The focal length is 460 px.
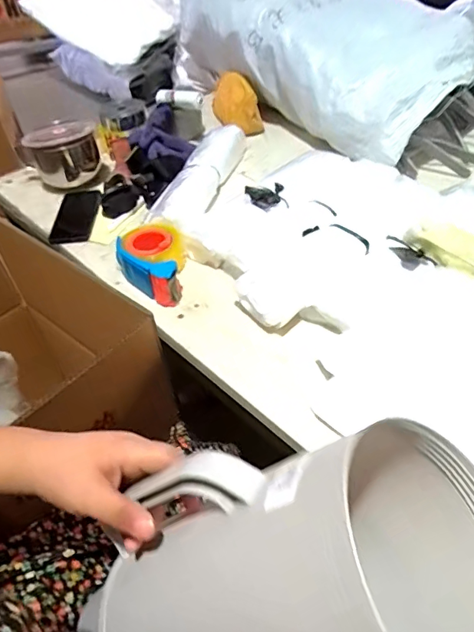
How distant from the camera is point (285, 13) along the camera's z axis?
990mm

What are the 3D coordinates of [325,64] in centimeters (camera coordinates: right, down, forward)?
(17.8, -50.5, 93.4)

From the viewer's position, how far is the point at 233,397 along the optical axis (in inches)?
23.92

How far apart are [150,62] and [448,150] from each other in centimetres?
184.7

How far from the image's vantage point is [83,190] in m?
0.97

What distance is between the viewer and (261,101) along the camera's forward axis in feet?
3.70

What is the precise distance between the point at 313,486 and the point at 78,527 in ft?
1.13

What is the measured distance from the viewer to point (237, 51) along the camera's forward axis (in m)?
1.11

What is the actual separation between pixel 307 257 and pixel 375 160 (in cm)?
31.8

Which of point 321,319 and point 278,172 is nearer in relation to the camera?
point 321,319

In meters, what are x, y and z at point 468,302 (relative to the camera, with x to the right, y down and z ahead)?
(0.322, -0.018, 0.645)

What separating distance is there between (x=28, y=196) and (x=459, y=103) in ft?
3.06

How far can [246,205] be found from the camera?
80.7 cm

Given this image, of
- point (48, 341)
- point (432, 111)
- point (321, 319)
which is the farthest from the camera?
point (48, 341)

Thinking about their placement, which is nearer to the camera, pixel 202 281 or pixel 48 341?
pixel 202 281

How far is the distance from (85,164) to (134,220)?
21.3cm

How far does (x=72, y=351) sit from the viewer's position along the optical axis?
3.404 ft

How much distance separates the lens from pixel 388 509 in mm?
345

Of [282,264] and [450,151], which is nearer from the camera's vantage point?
[282,264]

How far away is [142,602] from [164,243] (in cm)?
52.2

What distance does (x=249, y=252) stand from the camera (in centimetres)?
73.5

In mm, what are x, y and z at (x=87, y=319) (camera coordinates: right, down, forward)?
(-322, 7, 1001)

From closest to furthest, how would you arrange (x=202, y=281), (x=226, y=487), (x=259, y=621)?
(x=259, y=621) → (x=226, y=487) → (x=202, y=281)
